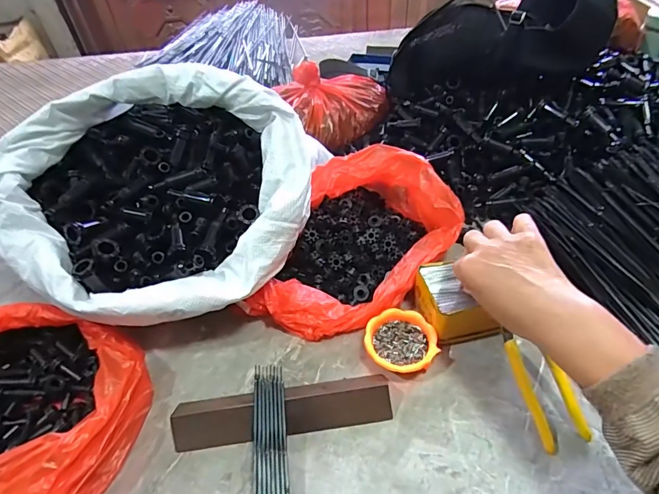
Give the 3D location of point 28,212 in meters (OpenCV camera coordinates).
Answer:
(-0.330, -0.038, 0.460)

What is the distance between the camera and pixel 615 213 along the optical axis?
52.1 centimetres

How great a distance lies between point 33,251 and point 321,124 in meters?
0.468

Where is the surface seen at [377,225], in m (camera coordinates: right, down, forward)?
(0.064, -0.029, 0.567)

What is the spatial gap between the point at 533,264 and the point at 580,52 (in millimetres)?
457

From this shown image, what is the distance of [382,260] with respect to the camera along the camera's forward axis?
54.0cm

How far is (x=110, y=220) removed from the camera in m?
0.491

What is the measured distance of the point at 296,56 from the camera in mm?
1086

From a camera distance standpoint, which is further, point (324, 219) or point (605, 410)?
point (324, 219)

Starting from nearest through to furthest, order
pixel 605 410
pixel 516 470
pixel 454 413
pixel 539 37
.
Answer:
pixel 605 410, pixel 516 470, pixel 454 413, pixel 539 37

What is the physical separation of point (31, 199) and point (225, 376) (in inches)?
11.62

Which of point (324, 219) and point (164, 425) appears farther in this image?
point (324, 219)

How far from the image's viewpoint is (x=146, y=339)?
0.501 meters

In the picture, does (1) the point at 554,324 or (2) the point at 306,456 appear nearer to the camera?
(1) the point at 554,324

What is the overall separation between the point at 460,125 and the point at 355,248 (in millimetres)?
306

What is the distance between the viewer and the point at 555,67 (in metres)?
0.639

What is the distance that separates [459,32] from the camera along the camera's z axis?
0.738 m

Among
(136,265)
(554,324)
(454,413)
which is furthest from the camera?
(136,265)

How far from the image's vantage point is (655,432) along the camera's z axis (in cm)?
26.7

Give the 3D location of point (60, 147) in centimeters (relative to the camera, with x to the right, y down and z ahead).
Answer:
(-32.7, -12.1, 51.0)

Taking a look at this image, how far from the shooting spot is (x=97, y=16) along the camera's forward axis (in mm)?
1992

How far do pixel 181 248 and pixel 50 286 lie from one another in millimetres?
133

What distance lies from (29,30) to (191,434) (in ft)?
6.913
